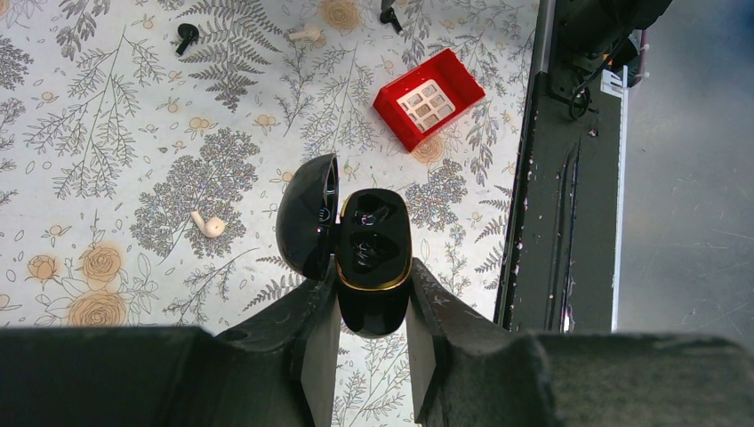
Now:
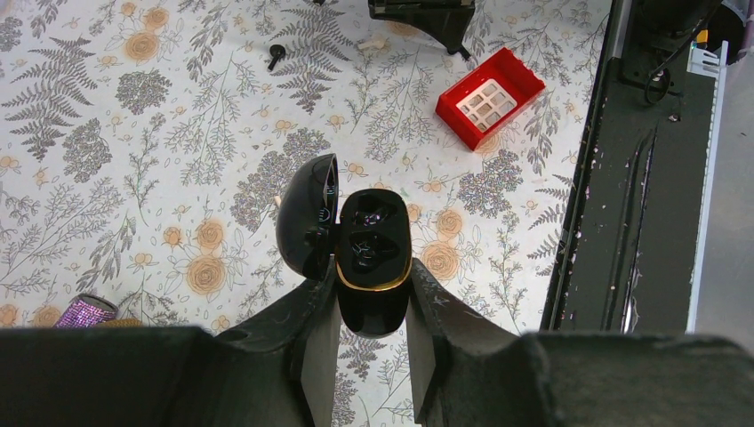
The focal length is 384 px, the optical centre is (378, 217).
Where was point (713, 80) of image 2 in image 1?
[619, 100]
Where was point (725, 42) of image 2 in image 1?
[625, 66]
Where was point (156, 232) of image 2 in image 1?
[16, 263]
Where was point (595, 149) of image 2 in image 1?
[530, 161]
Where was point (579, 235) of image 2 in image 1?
[520, 246]
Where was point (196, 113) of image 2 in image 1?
[73, 102]
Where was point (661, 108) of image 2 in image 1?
[582, 124]
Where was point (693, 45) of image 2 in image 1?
[604, 67]
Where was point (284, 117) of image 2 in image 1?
[200, 114]
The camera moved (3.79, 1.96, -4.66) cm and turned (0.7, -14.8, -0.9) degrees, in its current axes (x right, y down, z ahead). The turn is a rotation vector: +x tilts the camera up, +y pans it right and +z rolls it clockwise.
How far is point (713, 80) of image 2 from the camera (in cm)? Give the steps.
In image 1: (619, 100)
Lens distortion: small
Corrected for the turn = (619, 100) rotated by (-0.7, 14.8, 0.9) degrees = (789, 83)
Disparity in x = 789 − 713 = 76 px
Pixels from centre = 789 − 378 = 411 px
Depth = (focal length × move right − pixels from centre × move ahead) / disparity = (384 × 3.79 − 411 × (-4.66)) / 76 = (1455.36 − (-1915.26)) / 76 = 3370.62 / 76 = 44.4 cm
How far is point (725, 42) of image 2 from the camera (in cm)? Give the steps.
In image 1: (625, 66)
Lens distortion: small
Corrected for the turn = (625, 66) rotated by (-0.7, 14.8, 0.9) degrees = (799, 41)
Disparity in x = 799 − 725 = 74 px
Pixels from centre = 799 − 378 = 421 px
Depth = (focal length × move right − pixels from centre × move ahead) / disparity = (384 × 3.79 − 421 × (-4.66)) / 74 = (1455.36 − (-1961.86)) / 74 = 3417.22 / 74 = 46.2 cm
